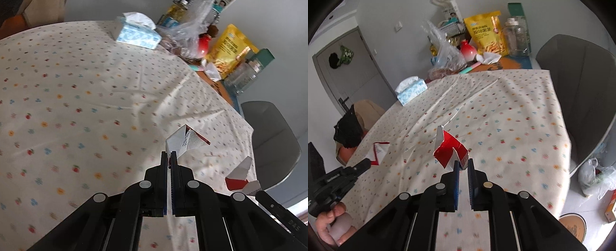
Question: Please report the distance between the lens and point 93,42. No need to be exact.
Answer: Point 93,42 has a depth from the camera of 292 millimeters.

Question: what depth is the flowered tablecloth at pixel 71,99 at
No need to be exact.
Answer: The distance from the camera to the flowered tablecloth at pixel 71,99 is 181 millimeters.

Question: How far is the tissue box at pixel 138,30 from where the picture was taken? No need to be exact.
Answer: The tissue box at pixel 138,30 sits 347 millimeters from the camera.

